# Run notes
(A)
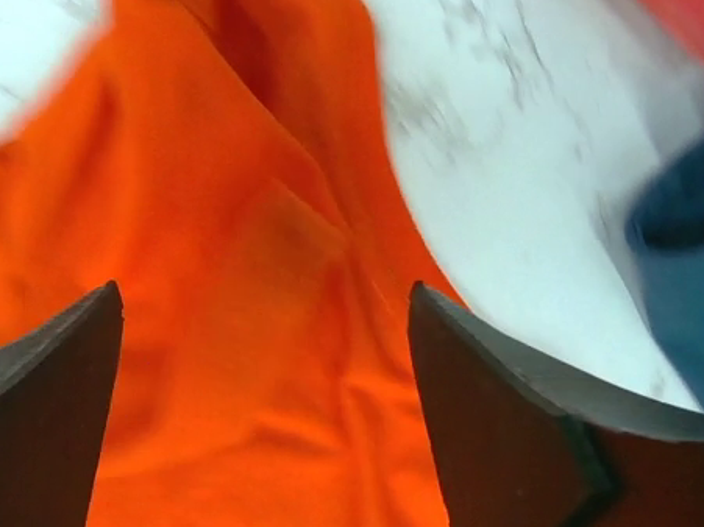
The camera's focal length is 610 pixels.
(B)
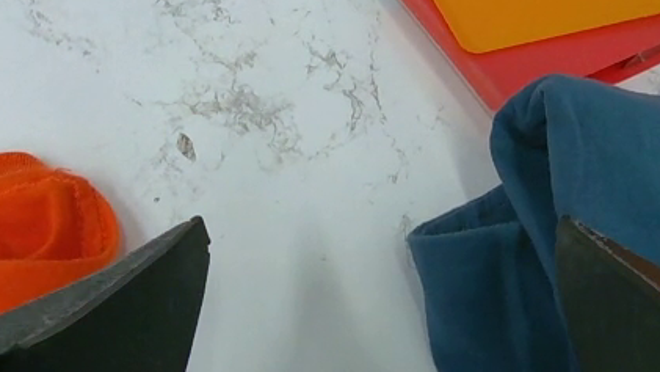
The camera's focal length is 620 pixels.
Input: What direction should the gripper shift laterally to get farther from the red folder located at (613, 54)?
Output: left
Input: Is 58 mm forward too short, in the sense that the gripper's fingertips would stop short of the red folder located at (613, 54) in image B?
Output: Yes.
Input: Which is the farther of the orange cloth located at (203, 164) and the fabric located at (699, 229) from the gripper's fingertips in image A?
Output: fabric
